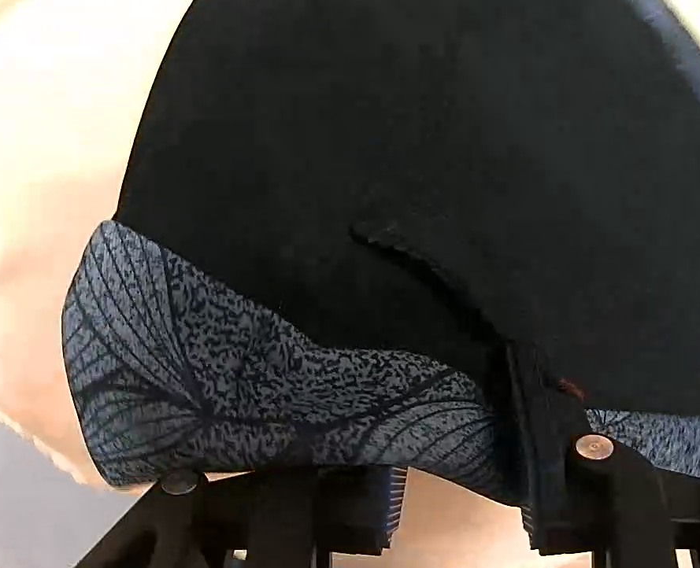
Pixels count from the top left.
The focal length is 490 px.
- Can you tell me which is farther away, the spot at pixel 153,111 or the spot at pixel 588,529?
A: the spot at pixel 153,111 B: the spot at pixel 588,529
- A
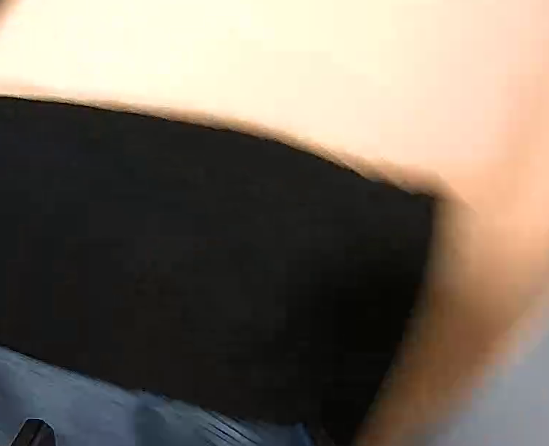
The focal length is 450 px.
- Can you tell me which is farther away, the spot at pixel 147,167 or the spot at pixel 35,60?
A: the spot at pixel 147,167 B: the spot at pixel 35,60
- B
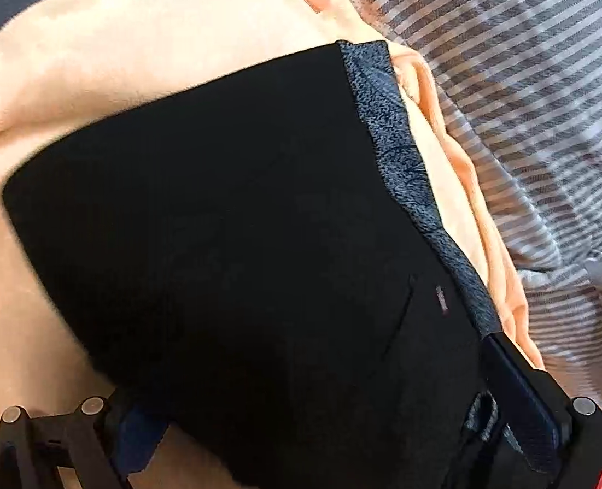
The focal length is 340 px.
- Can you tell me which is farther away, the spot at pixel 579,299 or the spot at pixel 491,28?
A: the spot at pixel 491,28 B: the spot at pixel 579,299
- B
